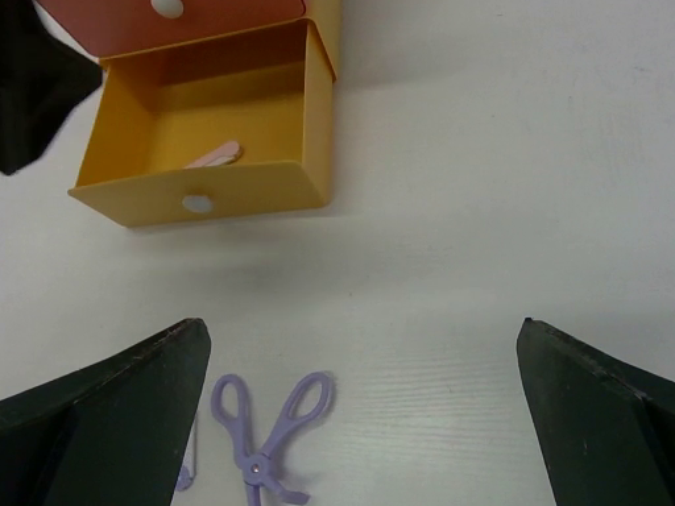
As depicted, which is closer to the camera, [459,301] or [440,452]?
[440,452]

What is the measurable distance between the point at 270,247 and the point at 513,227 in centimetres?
17.4

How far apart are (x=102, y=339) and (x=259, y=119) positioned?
0.22 m

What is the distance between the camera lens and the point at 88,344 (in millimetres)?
401

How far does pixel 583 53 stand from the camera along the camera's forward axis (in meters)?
0.38

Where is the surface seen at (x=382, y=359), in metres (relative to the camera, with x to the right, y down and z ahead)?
(0.029, 0.068, 0.330)

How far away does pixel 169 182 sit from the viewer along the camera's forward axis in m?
0.37

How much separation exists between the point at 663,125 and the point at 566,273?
12.8 centimetres

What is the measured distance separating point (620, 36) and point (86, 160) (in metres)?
0.41

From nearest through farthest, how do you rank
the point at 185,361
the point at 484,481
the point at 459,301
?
the point at 185,361
the point at 484,481
the point at 459,301

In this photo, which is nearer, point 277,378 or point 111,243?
point 277,378

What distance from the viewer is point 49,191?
484 mm

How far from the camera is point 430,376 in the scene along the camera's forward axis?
31.7 cm

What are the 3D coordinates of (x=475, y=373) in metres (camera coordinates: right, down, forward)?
(0.083, 0.073, 0.310)

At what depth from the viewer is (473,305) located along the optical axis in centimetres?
32.8

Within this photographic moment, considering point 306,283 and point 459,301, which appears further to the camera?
point 306,283

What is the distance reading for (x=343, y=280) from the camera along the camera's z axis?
361 mm

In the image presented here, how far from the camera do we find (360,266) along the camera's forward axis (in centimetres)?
36.2

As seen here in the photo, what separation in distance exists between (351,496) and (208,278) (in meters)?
0.19

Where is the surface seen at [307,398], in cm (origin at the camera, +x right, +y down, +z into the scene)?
(-1.9, 9.4, 33.4)

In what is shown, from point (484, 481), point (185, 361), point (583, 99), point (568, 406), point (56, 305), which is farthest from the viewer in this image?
point (56, 305)

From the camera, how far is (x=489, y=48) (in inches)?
16.13

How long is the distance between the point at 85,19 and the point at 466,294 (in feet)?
1.11
